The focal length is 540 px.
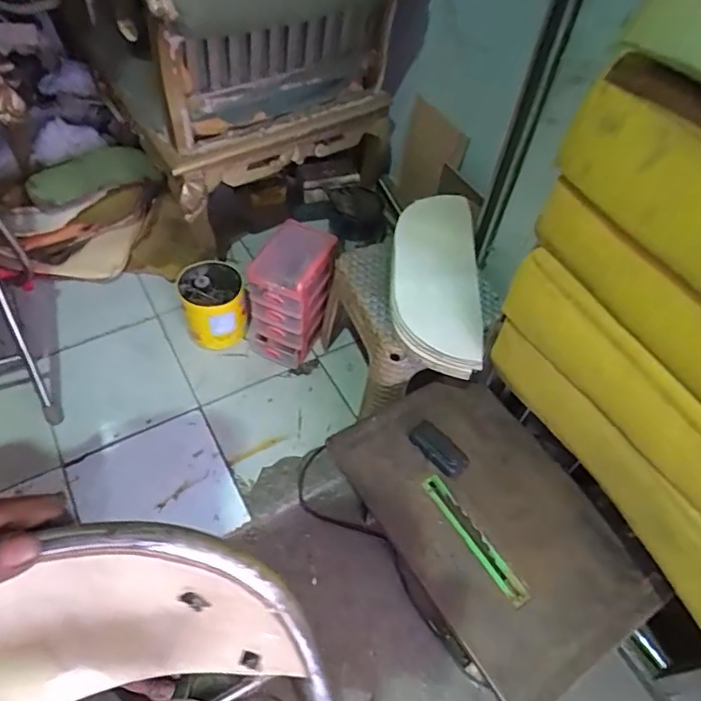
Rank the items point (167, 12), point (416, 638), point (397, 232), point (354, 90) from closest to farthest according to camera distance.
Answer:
point (167, 12)
point (416, 638)
point (397, 232)
point (354, 90)

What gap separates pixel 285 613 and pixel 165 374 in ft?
3.58

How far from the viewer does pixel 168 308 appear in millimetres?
1339

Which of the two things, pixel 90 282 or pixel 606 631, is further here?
pixel 90 282

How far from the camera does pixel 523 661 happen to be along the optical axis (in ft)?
2.49

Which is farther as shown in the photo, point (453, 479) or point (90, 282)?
point (90, 282)

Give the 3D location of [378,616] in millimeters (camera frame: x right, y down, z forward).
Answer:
(53, 499, 1019)

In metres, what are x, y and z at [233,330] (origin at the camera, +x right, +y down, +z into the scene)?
(-0.268, -0.045, 1.245)

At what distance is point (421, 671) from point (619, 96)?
932 millimetres

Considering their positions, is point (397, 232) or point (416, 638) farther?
point (397, 232)

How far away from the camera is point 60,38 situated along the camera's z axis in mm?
1663

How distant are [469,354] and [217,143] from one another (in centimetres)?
69.4

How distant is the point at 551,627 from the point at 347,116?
1.17 m

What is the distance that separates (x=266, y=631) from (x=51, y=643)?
137mm

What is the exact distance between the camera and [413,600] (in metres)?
1.02

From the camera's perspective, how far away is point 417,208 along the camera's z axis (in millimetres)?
1166

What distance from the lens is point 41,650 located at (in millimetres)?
351

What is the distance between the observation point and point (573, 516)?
897mm

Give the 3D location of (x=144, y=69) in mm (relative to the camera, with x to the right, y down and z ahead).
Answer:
(-421, -575, 1110)

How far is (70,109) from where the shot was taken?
162.3 centimetres

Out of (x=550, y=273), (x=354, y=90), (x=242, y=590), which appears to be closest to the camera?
(x=242, y=590)

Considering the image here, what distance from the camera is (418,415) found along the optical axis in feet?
3.27

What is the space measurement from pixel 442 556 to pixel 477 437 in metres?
0.22
